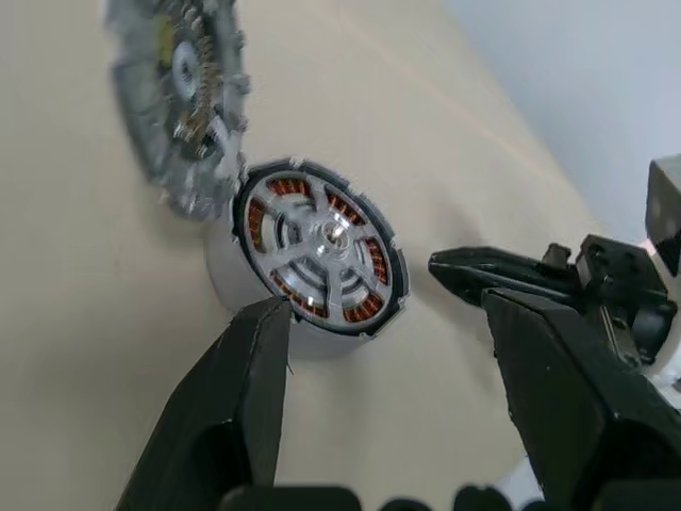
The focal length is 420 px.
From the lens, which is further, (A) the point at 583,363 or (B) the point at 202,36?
(B) the point at 202,36

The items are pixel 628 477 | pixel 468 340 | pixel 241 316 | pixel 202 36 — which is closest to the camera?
pixel 628 477

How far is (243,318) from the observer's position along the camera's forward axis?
84mm

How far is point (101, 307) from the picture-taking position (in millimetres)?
137

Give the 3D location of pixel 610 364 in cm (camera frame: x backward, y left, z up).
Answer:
(-6.6, -4.3, -1.7)

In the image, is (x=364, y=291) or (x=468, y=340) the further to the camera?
(x=468, y=340)

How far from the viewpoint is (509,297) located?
99mm

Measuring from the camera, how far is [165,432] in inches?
2.46

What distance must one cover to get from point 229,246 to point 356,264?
0.059 m

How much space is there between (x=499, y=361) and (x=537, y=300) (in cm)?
1.8

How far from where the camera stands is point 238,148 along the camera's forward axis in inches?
6.44

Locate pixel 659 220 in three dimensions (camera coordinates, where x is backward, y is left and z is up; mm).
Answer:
(-193, -148, 19)

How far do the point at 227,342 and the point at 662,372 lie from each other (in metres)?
0.203

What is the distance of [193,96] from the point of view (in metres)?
0.137

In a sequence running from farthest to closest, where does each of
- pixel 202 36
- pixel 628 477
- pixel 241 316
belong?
pixel 202 36
pixel 241 316
pixel 628 477

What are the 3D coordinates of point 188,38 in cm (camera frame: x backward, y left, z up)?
(-13.2, 4.9, 7.1)

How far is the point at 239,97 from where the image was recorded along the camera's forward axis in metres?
0.165

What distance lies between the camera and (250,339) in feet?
0.250

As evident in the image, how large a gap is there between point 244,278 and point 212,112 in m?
0.061

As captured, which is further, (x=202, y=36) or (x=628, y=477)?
(x=202, y=36)

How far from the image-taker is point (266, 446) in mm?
74

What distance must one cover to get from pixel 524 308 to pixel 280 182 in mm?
128
